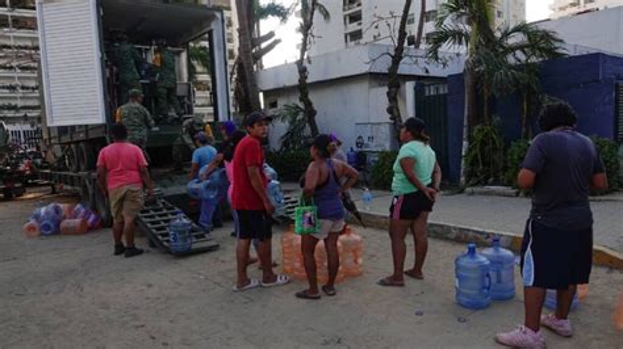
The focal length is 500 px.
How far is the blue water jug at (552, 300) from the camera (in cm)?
389.1
